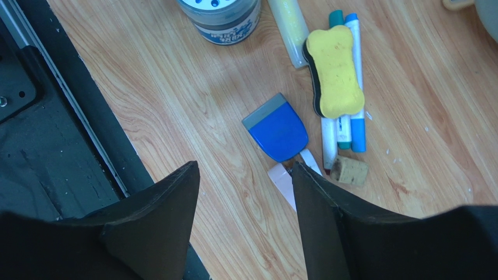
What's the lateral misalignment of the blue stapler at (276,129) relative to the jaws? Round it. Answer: The left-right offset of the blue stapler at (276,129) with respect to the end effector is 1 inch to the right.
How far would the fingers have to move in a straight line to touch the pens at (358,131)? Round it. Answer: The pens at (358,131) lies roughly 5 inches from the fingertips.
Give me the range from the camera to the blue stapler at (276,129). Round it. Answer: Along the camera's viewing axis, the blue stapler at (276,129) is 8 inches out.
